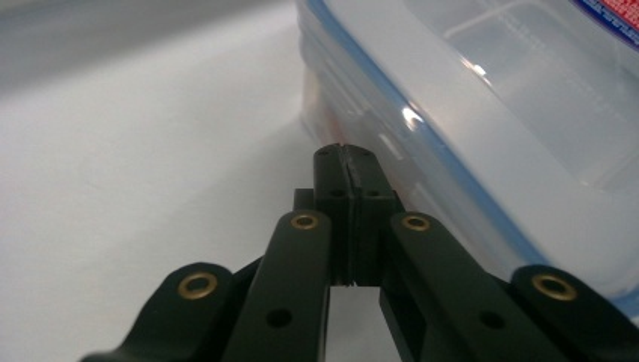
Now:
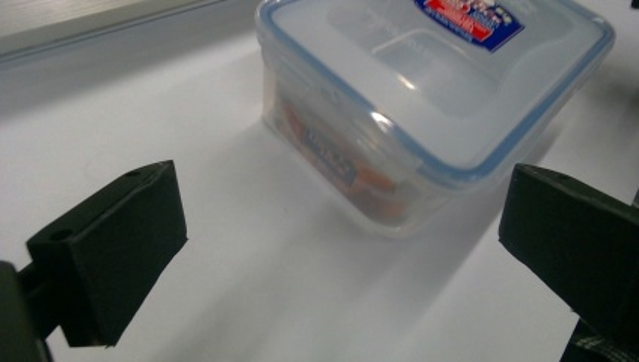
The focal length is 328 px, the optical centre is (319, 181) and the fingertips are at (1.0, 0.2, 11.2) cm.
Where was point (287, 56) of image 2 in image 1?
[336, 60]
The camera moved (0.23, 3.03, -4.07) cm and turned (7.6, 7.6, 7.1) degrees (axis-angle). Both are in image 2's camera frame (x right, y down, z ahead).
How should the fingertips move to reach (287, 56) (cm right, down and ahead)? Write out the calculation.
Match in image 1: (336, 60)
Lens distortion: small
Without the rotation = (336, 60) rotated by (-7.6, -7.6, -7.1) degrees = (281, 108)
Disparity in y = 108 − 56 = 52 px
Pixels from centre = 108 − 181 = -73 px
Depth = (focal length × move down − pixels from centre × move ahead) ÷ disparity = (328 × 3.03 − (-73) × (-4.07)) ÷ 52 = (993.84 − 297.11) ÷ 52 = 696.73 ÷ 52 = 13.4 cm
Right of the camera = (x − centre x) × depth ÷ focal length = (287 − 319) × 13.4 ÷ 328 = -1.3 cm
Down from the camera = (y − centre y) × depth ÷ focal length = (56 − 181) × 13.4 ÷ 328 = -5.1 cm
From the fingertips = (right, down, depth) − fingertips = (-1.3, -5.1, 13.4) − (1.0, 0.2, 11.2) = (-2.3, -5.3, 2.2) cm
If I closed now, would that point be between the fingertips? no
